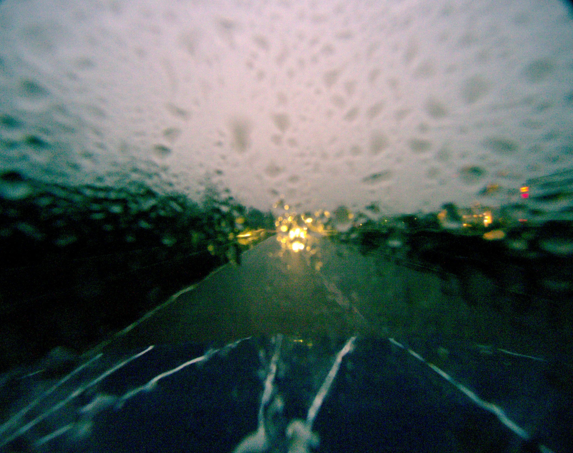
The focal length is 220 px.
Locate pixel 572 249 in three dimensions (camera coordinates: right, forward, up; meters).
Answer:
(5.95, 4.64, -0.48)

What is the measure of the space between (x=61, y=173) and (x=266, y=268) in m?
8.54

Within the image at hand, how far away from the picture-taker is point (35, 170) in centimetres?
682

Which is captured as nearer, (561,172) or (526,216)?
(561,172)

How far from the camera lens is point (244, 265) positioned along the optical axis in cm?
986

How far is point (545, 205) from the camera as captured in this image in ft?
199

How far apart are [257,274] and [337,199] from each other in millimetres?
5681

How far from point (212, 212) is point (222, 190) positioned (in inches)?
99.7

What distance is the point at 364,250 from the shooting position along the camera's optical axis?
14209mm

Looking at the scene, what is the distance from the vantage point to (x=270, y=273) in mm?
8040

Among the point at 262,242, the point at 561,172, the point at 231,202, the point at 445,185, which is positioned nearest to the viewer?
the point at 445,185

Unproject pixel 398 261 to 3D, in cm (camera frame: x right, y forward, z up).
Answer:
(499, 969, -158)

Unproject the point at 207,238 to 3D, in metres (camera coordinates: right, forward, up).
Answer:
(-8.28, 22.51, -1.30)

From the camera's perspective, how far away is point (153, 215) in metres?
14.6

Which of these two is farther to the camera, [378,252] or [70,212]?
[378,252]

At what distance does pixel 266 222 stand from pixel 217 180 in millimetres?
49411

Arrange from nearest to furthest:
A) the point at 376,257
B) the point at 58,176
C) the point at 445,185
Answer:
the point at 445,185, the point at 58,176, the point at 376,257

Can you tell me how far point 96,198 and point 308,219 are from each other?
53.2ft

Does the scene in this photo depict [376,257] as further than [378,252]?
No

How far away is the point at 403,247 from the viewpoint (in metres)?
10.5

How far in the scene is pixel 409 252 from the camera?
11.0 m

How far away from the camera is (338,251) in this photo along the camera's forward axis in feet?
46.9

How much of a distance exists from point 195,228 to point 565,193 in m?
85.6
